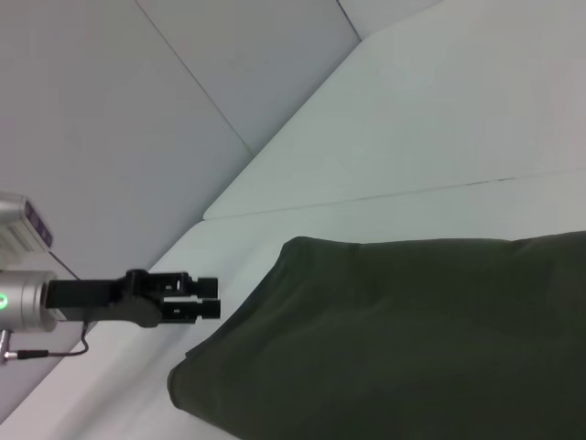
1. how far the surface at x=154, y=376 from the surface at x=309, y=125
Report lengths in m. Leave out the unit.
0.562
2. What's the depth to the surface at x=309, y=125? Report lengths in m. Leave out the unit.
1.024
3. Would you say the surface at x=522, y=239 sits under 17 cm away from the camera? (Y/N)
N.
